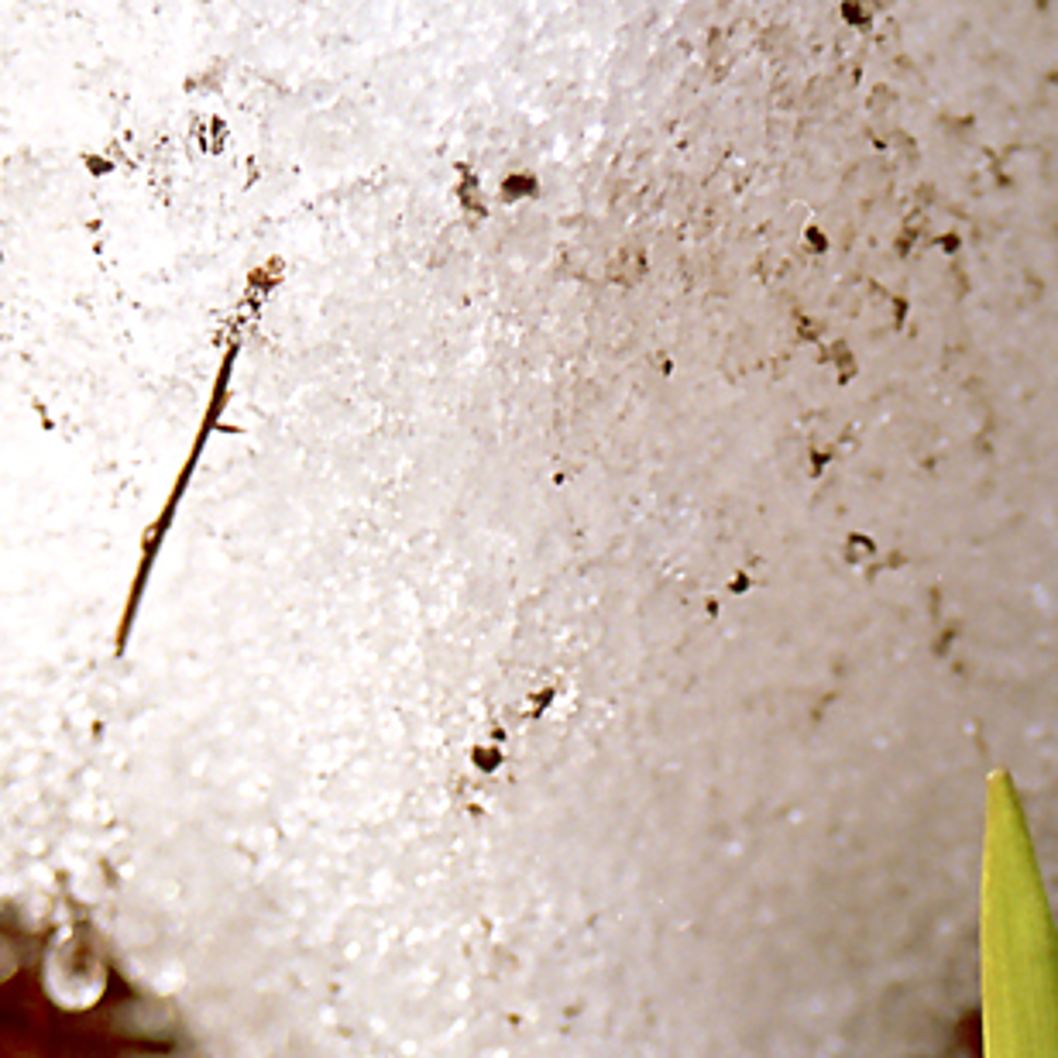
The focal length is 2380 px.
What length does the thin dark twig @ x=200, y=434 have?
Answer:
0.048 meters
